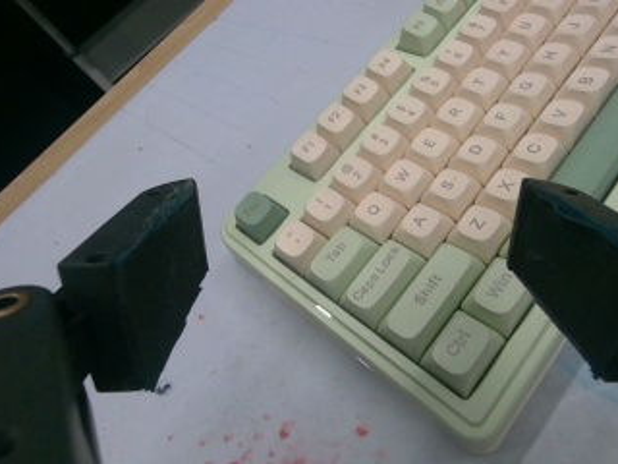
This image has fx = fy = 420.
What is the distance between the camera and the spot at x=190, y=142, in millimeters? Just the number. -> 305
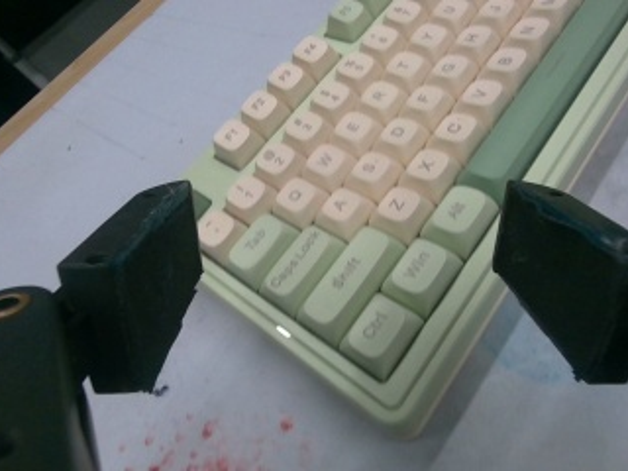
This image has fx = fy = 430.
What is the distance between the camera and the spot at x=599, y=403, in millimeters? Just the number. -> 122
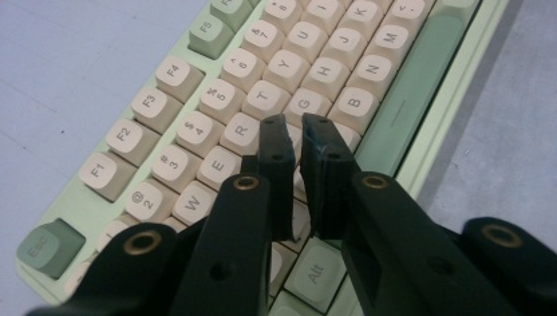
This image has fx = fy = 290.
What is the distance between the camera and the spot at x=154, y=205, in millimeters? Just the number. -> 121
